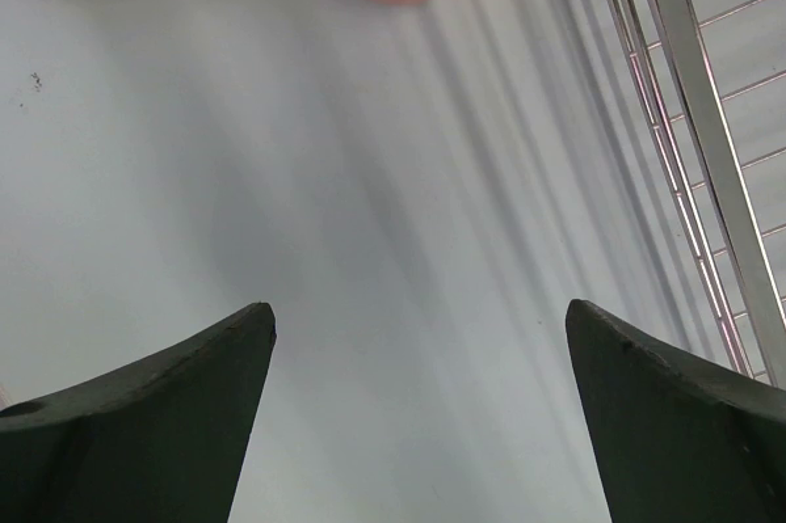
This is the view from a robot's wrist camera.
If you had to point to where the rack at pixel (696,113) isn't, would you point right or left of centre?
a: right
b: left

b

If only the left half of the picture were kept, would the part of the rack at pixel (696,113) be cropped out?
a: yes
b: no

a

